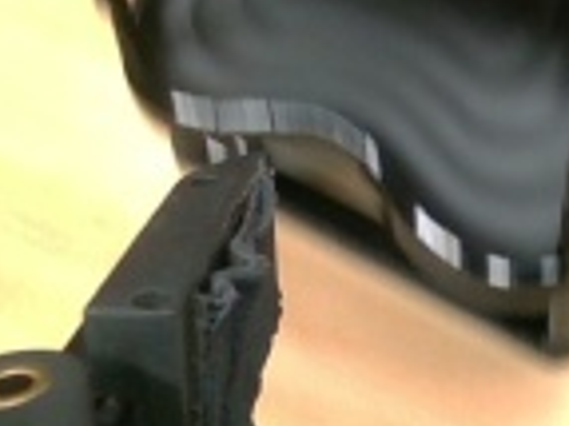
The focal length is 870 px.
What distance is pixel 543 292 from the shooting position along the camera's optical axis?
35.6cm

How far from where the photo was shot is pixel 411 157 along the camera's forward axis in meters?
0.374

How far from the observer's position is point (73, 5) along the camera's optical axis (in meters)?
0.615

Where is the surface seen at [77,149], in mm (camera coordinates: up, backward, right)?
(40, -558, -125)

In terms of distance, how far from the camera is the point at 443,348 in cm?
44.7

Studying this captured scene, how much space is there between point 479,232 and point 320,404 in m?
0.144

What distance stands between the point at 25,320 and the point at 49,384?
18.15 inches

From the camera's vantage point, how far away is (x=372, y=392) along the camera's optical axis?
1.466ft

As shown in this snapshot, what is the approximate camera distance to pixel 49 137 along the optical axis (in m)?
0.567

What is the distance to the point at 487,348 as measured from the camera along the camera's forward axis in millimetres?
442

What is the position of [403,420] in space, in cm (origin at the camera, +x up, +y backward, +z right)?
(-10.3, -43.7, 6.1)

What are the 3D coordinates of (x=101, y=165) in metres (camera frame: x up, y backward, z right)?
(0.030, -0.548, -0.108)

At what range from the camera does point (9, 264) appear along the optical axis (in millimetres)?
531

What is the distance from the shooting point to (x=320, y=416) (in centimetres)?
44.8

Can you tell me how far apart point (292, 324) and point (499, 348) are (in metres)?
0.111
